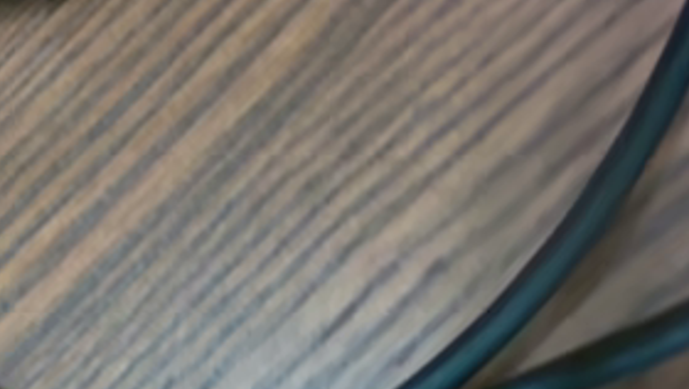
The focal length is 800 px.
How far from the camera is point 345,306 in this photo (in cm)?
10.4

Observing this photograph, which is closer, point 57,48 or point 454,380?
point 454,380

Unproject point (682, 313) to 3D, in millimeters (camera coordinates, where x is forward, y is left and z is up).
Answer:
(98, -37, -14)

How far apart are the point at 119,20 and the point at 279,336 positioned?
0.192 feet

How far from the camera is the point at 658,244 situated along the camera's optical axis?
10.2 cm

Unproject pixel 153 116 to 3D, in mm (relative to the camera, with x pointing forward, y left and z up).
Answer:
(119, 29, 12)

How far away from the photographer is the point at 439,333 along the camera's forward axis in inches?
3.99

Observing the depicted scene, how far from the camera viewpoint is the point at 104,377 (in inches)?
4.16

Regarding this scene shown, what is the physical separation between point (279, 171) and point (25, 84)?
0.047 m

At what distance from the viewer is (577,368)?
0.317ft

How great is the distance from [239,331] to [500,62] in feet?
0.160

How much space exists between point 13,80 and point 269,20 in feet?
0.143

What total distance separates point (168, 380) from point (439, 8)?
63mm

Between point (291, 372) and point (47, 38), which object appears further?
point (47, 38)

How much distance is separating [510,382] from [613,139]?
3.3 cm

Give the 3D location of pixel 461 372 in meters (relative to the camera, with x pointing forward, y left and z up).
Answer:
(0.096, -0.013, -0.021)

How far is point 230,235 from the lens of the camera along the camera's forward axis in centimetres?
11.0

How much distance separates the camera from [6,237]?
0.116 metres

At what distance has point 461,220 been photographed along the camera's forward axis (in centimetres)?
10.6

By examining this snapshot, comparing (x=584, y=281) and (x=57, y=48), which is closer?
(x=584, y=281)

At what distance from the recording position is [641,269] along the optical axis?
10.1 cm
